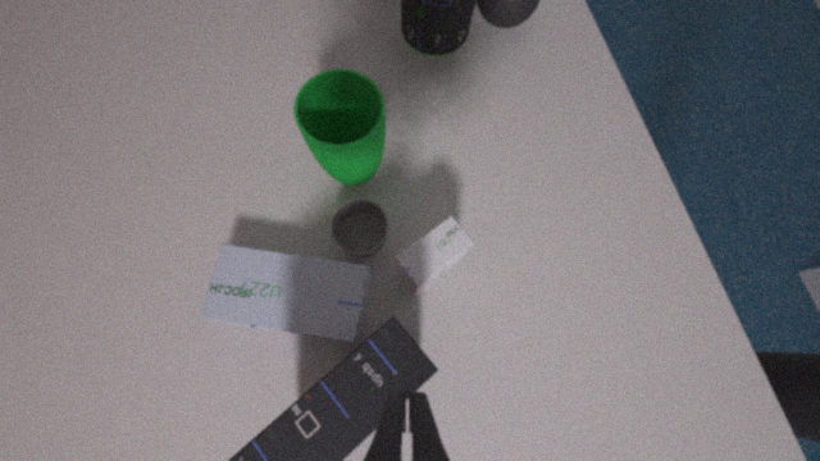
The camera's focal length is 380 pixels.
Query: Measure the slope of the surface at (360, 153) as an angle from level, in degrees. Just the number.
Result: 89
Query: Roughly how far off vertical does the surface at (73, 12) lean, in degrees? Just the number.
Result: 90
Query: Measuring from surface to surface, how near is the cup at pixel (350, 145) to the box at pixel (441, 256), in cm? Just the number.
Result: 7
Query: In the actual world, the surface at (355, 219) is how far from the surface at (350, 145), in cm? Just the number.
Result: 8
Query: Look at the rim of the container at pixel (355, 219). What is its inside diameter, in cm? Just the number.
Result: 4
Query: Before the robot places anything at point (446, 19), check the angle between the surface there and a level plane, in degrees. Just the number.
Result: 90
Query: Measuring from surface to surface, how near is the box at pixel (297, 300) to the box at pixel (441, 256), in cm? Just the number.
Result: 2
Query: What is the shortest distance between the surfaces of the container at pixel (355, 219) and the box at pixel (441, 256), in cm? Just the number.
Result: 2
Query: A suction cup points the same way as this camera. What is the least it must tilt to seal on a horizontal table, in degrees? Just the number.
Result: 16
